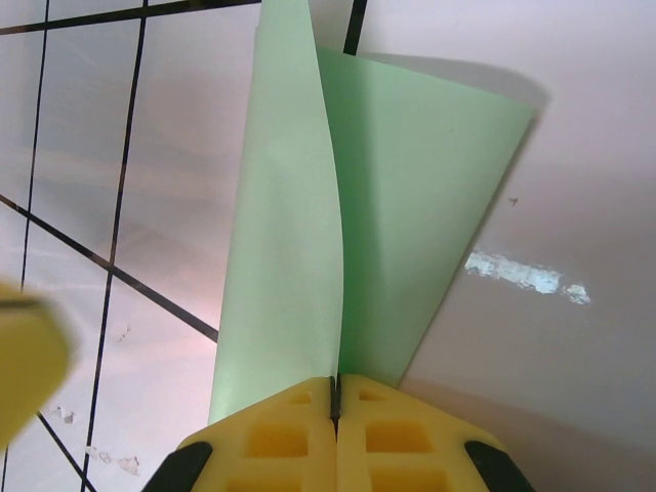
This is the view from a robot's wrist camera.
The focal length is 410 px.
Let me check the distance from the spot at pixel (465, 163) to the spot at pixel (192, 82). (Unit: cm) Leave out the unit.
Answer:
9.7
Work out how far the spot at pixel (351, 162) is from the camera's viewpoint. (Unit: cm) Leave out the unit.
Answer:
8.8
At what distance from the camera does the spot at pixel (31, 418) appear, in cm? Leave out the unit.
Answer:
7.6
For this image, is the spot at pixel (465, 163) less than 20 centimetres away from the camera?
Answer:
yes
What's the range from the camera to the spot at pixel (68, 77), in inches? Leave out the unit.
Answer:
7.5
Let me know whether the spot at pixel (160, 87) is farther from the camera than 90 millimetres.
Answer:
yes
